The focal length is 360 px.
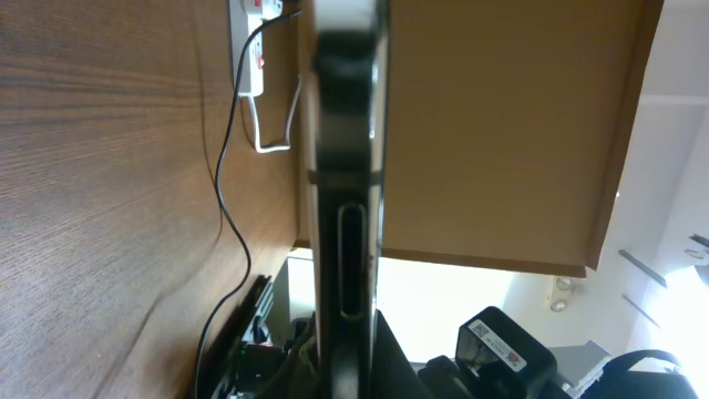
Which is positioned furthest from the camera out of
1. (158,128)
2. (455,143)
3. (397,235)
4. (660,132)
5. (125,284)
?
(660,132)

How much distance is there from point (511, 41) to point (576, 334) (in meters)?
2.416

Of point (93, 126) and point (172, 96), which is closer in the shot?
point (93, 126)

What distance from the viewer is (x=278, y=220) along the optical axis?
752 millimetres

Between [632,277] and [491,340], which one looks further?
[632,277]

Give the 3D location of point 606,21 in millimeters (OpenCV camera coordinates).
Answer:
(531, -379, 753)

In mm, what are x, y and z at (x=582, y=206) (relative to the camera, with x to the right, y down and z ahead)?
(563, 15, 888)

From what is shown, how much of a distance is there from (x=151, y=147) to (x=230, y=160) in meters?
0.178

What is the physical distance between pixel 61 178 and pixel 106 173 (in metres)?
0.039

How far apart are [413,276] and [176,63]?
2.069 m

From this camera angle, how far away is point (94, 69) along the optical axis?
25.2cm

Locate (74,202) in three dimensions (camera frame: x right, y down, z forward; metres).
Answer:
(-0.190, 0.001, 0.241)

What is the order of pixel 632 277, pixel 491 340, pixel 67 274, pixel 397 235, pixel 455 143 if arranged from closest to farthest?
pixel 491 340
pixel 67 274
pixel 455 143
pixel 397 235
pixel 632 277

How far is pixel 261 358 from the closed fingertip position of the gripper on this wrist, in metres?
0.443

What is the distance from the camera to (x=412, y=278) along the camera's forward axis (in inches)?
88.89

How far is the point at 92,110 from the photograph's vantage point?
0.252 m

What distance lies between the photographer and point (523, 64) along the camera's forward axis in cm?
79.2

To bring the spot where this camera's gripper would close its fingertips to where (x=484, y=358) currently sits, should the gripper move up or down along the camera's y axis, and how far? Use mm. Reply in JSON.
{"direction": "down", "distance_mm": 48}

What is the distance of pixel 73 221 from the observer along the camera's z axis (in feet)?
0.791

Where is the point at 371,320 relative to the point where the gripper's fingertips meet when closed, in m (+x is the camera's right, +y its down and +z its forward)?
(0.004, -0.013, -0.033)

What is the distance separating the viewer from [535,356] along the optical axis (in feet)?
0.555

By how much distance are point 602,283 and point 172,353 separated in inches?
105.52

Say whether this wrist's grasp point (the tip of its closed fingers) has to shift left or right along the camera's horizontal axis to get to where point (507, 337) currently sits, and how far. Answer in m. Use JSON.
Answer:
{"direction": "right", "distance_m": 0.077}

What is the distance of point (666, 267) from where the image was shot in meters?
2.148

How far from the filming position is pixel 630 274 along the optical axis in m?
2.280

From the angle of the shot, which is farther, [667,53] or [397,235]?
[667,53]

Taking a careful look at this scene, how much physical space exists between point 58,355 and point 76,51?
20.1 centimetres
